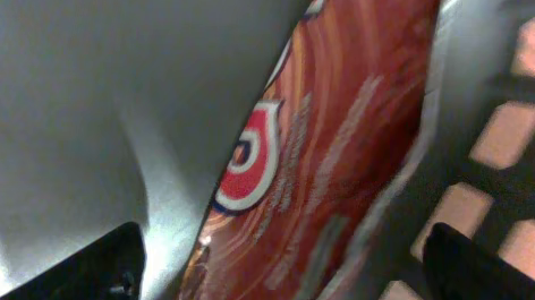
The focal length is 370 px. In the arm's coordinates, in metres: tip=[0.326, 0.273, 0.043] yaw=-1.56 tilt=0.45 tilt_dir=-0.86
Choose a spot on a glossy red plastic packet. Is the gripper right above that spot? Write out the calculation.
Glossy red plastic packet: at (315, 159)
Going straight down, the gripper lands at: (270, 231)
Offset right in the image ≈ 0.012 m
Offset up in the image ≈ 0.020 m
Image right, in the arm's axes = (cos(yaw), sin(yaw)) = (cos(-1.56), sin(-1.56)) = (0.011, -1.000)
Image up, in the arm's axes = (-sin(yaw), cos(yaw)) = (1.000, 0.011)
Move = offset right · image right + offset up · image up = 0.012 · (0.011, -1.000) + 0.020 · (1.000, 0.011) = (0.020, -0.012) m
Goal = tip + move = (0.326, 0.273) + (0.020, -0.012) = (0.346, 0.261) m
Length of the move = √(0.020² + (-0.012)²) = 0.023 m
Lined up (within 0.02 m)? 0.023 ≥ 0.02, so no
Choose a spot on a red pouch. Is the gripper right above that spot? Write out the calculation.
Red pouch: at (338, 125)
Going straight down, the gripper lands at: (270, 231)
Offset right in the image ≈ 0.018 m
Offset up in the image ≈ 0.029 m
Image right, in the arm's axes = (cos(yaw), sin(yaw)) = (cos(-1.56), sin(-1.56)) = (0.011, -1.000)
Image up, in the arm's axes = (-sin(yaw), cos(yaw)) = (1.000, 0.011)
Move = offset right · image right + offset up · image up = 0.018 · (0.011, -1.000) + 0.029 · (1.000, 0.011) = (0.029, -0.018) m
Goal = tip + move = (0.326, 0.273) + (0.029, -0.018) = (0.355, 0.255) m
Length of the move = √(0.029² + (-0.018)²) = 0.034 m
Lined up (within 0.02 m)? 0.034 ≥ 0.02, so no
